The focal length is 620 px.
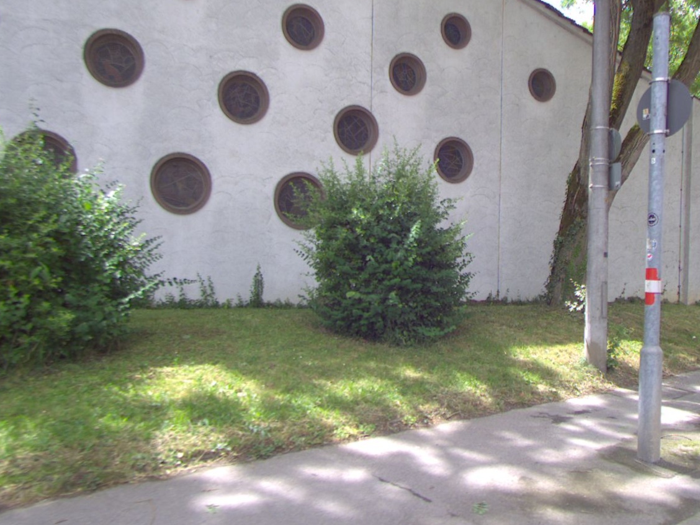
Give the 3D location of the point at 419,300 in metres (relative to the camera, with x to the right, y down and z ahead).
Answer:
(0.85, 0.44, 7.38)

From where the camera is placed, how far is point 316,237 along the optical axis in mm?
7709

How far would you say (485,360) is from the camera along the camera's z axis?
270 inches

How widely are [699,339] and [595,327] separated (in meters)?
3.33

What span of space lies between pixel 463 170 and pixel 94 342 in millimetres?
8231

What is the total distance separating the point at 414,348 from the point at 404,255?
104 centimetres

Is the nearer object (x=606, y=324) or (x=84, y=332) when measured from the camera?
(x=84, y=332)

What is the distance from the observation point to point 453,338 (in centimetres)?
768

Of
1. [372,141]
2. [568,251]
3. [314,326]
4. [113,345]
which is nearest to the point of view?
[113,345]

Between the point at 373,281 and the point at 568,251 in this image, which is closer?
the point at 373,281

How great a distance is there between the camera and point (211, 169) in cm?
1068

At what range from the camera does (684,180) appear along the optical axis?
45.1 feet

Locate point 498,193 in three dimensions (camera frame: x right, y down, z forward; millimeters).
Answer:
(3014, -1338, 12263)

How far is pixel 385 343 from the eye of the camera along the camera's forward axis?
7.21 m

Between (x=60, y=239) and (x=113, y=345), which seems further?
(x=113, y=345)

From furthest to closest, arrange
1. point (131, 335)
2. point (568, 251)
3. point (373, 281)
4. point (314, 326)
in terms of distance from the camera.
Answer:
1. point (568, 251)
2. point (314, 326)
3. point (373, 281)
4. point (131, 335)

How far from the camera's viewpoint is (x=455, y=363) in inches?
257

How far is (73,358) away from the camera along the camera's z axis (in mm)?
5609

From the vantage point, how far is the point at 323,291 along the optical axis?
25.5ft

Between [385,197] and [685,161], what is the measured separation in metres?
9.78

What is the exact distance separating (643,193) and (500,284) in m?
4.16

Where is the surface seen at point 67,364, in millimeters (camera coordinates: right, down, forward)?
(-2370, 831, 5415)

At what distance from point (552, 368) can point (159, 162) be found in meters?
7.02
